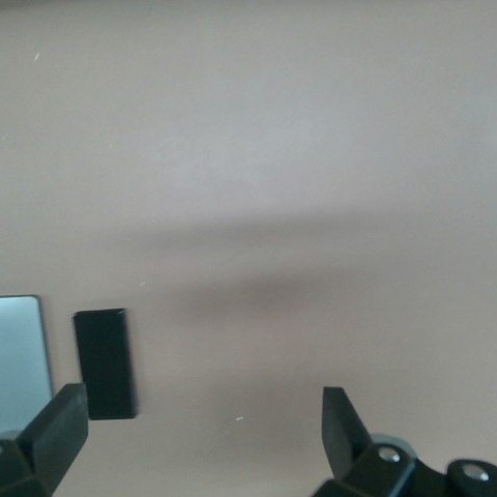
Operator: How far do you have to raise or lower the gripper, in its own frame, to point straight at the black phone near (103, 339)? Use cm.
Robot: You'd move 10.3 cm down.
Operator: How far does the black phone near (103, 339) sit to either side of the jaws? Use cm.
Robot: 16.5 cm left, more or less.
